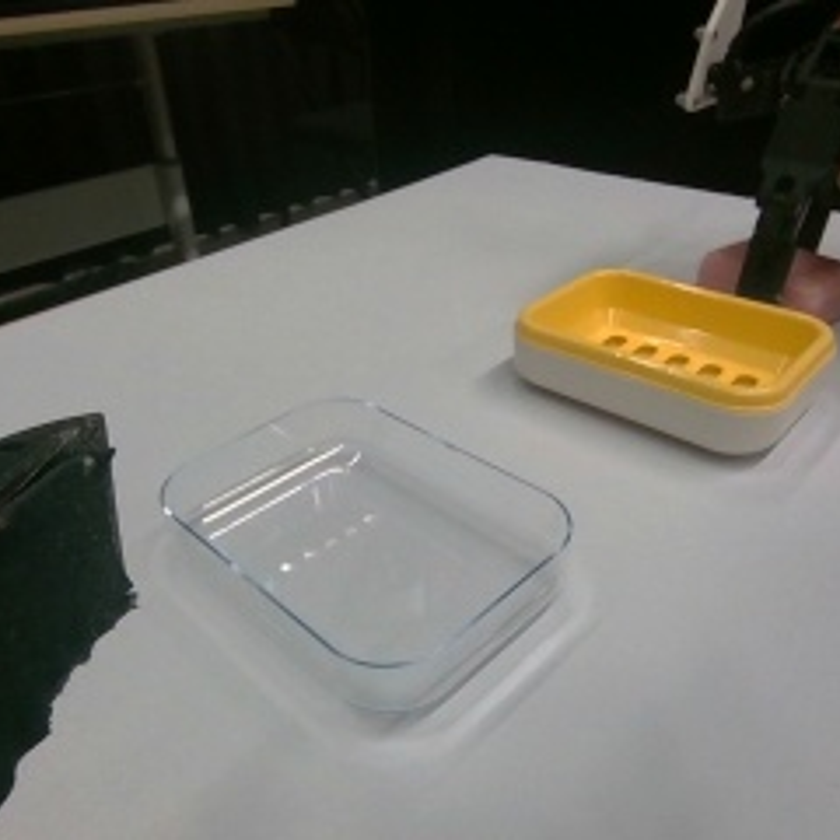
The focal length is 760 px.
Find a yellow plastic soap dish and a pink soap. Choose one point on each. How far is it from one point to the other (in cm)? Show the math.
Yellow plastic soap dish: at (628, 369), depth: about 32.6 cm
Pink soap: at (824, 281), depth: about 41.2 cm
Gap across the image: about 14.1 cm
Depth gap = 41.2 - 32.6 = 8.6 cm
Distance = sqrt(gap across the image^2 + depth gap^2) = sqrt(14.1^2 + 8.6^2) = 16.5 cm
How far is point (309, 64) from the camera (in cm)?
244.0
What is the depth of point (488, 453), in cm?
33.4
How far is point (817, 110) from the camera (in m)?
0.358
